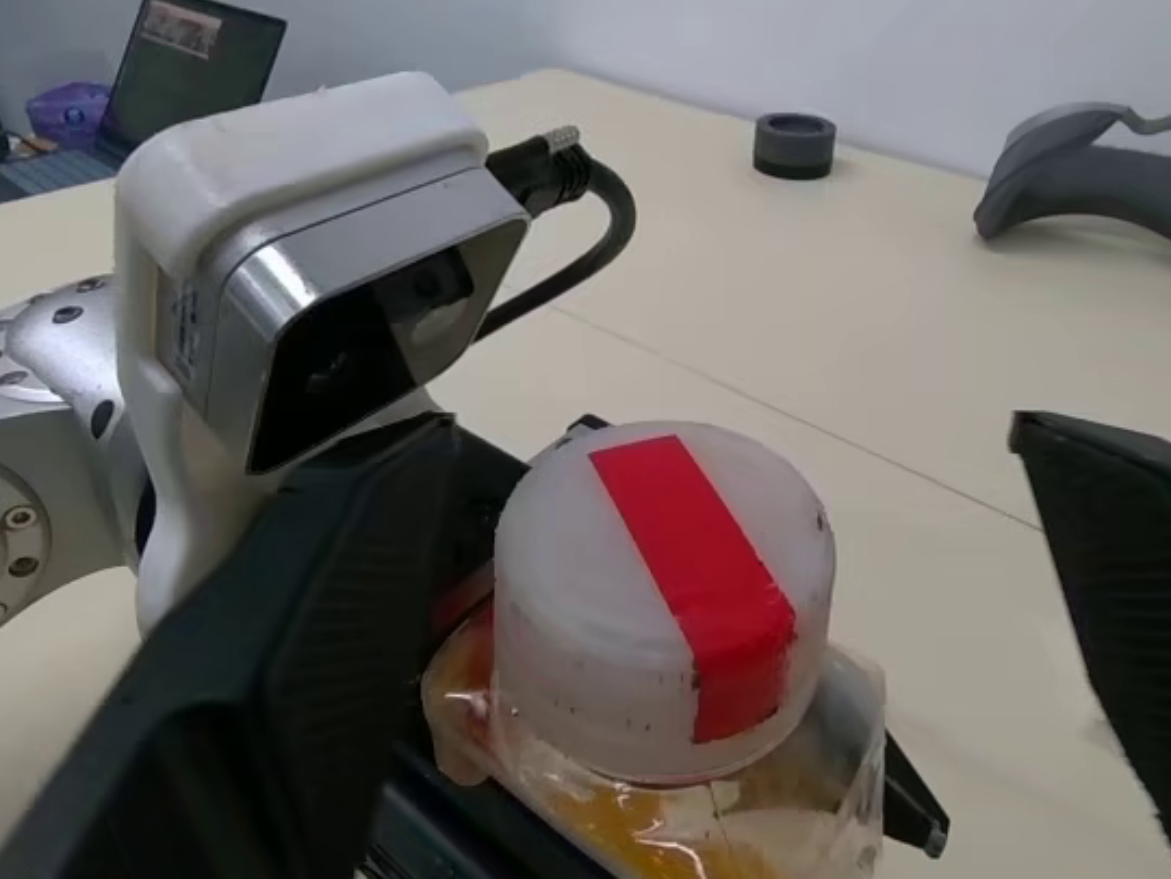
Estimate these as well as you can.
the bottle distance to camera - 4 in.
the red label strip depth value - 4 in.
